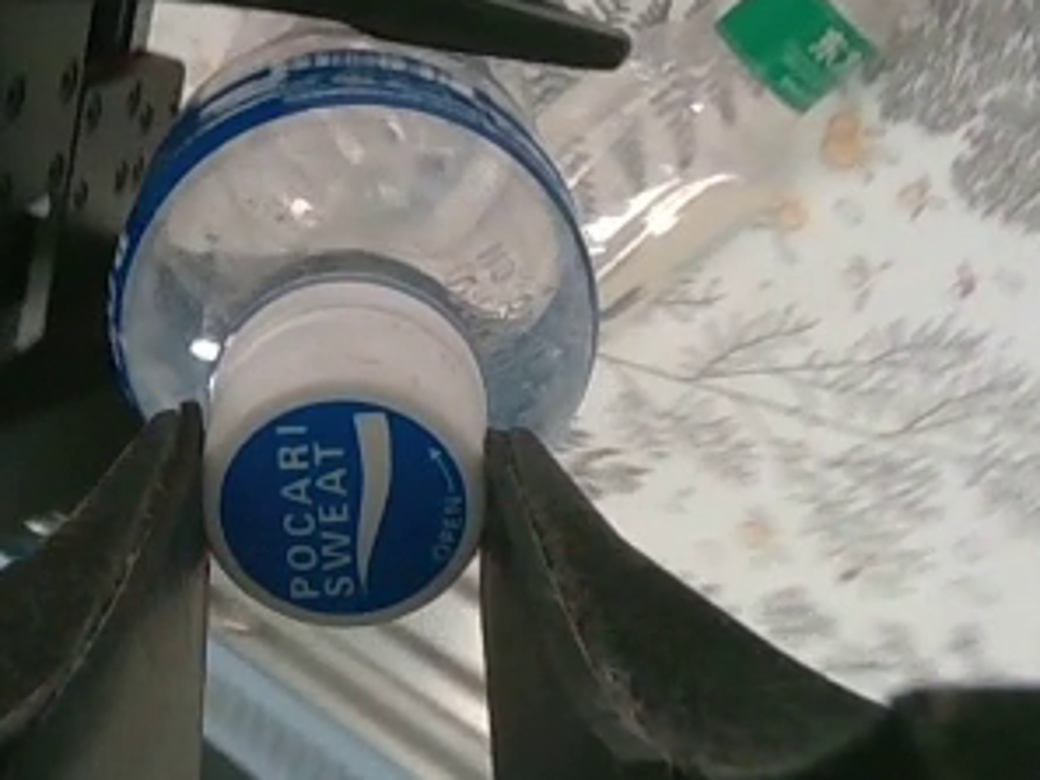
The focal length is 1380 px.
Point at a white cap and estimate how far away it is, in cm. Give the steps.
Position in the image: (344, 396)
Edge pixels: (208, 446), (481, 458)
Apparent size = sqrt((481 - 208)^2 + (458 - 446)^2) = 273 px
Actual size ≈ 2.6 cm
Depth = focal length * actual size / apparent size = 1380 * 2.6 / 273 = 13.1 cm
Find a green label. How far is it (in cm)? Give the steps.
Position in the image: (779, 29)
Edge pixels: (756, 75), (833, 3)
Apparent size = sqrt((833 - 756)^2 + (75 - 3)^2) = 105 px
Actual size ≈ 2.7 cm
Depth = focal length * actual size / apparent size = 1380 * 2.7 / 105 = 35.5 cm
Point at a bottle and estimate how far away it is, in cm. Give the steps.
Position in the image: (681, 145)
Edge pixels: (700, 11), (803, 156)
Apparent size = sqrt((803 - 700)^2 + (156 - 11)^2) = 178 px
Actual size ≈ 5.7 cm
Depth = focal length * actual size / apparent size = 1380 * 5.7 / 178 = 44.2 cm
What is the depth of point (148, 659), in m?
0.082
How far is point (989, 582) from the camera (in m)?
0.377
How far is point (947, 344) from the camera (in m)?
0.384
